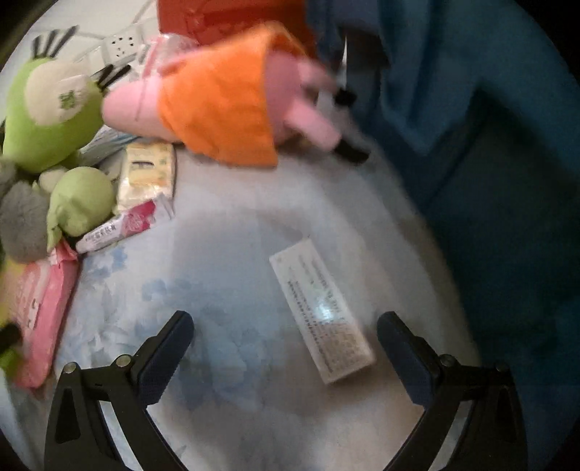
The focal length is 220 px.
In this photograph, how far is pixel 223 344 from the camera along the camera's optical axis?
0.352 ft

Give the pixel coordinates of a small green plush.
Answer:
[81,199]

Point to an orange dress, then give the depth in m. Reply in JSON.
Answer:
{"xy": [225, 97], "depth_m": 0.102}

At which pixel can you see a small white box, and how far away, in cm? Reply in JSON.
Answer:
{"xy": [320, 311], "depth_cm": 11.3}

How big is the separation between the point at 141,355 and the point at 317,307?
0.09 meters

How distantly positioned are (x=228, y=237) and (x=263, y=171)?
0.205ft

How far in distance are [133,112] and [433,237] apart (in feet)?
0.82

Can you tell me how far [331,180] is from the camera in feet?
0.52

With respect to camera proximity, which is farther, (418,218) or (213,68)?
(418,218)

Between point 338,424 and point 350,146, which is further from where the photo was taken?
point 350,146

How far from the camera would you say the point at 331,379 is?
0.10m

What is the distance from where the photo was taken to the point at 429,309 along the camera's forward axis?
11.1 centimetres

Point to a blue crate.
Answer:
(482, 152)

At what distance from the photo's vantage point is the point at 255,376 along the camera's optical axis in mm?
100

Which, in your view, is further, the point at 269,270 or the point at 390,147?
the point at 390,147

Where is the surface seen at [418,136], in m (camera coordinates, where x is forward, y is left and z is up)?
(0.075, -0.057, 0.048)

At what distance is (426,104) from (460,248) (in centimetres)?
8.5

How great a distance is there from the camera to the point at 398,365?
81 millimetres

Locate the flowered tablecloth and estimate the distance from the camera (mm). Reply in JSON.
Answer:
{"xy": [225, 232], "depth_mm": 140}

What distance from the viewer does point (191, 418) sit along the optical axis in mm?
85

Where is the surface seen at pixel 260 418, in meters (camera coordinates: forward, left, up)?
(0.088, 0.013, -0.086)

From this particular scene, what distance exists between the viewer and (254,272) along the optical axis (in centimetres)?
12.7
